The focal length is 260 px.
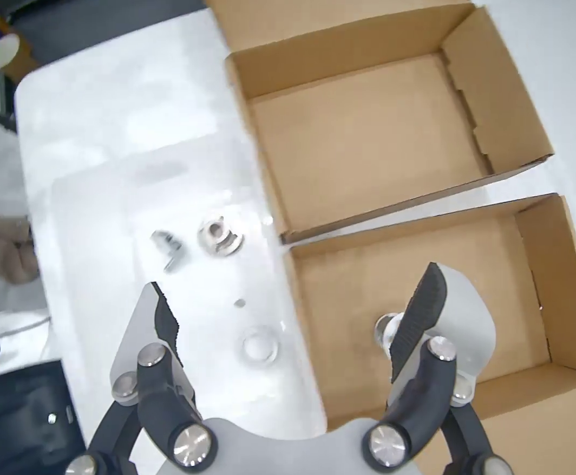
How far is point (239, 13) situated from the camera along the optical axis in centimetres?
31.0

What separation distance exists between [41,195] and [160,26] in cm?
30.0

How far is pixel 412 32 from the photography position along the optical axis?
0.322m

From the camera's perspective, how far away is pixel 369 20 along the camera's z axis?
301mm

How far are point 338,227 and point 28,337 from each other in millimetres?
754

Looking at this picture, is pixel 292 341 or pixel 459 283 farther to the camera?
pixel 292 341

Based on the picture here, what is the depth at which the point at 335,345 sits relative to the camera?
0.992 feet

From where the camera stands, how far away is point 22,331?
0.576 meters

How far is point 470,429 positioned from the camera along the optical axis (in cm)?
6.7

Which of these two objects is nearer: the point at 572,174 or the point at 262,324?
the point at 262,324

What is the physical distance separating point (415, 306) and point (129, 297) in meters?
0.341

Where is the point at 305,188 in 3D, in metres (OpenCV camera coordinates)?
(0.021, -0.059, 0.332)

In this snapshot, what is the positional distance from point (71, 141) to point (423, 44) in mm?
502

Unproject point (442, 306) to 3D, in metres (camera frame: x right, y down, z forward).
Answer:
(0.048, 0.022, 0.076)

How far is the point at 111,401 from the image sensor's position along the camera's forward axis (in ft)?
0.992

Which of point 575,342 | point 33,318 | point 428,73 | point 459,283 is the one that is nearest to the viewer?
point 459,283

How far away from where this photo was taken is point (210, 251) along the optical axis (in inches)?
13.02
